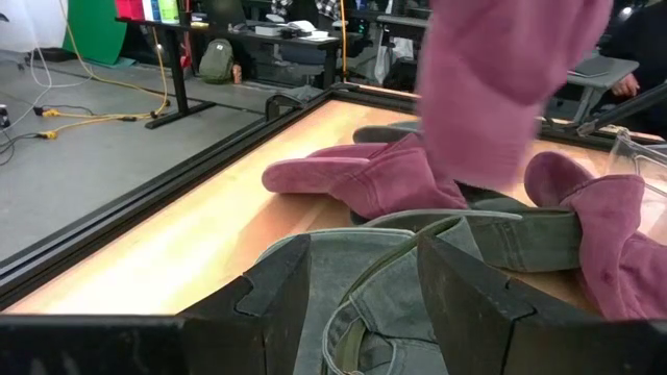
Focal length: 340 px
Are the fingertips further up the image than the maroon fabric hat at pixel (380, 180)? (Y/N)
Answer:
N
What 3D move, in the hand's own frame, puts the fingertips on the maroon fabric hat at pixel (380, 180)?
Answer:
3.2 centimeters to the right, 4.5 centimeters down, 21.1 centimeters forward
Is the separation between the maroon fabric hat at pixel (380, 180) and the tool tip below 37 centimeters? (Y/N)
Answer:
Y
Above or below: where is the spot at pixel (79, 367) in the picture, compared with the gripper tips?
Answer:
below
